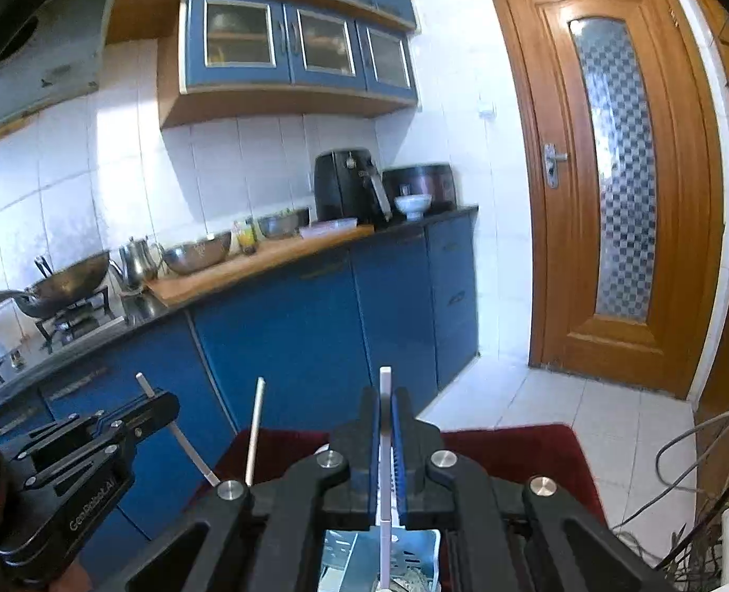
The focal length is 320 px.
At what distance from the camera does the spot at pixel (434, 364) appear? 133.1 cm
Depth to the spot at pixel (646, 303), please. 96.7 cm
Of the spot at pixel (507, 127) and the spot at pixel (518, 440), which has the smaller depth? the spot at pixel (518, 440)
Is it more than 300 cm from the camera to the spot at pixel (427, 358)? no
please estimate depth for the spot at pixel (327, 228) 91.0 cm
